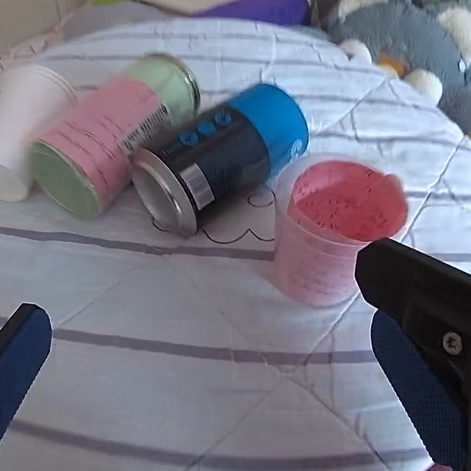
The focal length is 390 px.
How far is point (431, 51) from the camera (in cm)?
72.6
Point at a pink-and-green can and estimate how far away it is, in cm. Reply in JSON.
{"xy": [110, 146], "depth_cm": 24.3}
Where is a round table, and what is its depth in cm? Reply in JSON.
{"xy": [154, 397], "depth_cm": 18.0}
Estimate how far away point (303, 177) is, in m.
0.197
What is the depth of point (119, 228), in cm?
26.0
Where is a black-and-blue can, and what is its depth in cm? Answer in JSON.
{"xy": [224, 152], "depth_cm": 23.1}
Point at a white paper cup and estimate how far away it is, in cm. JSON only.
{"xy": [15, 133], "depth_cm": 25.6}
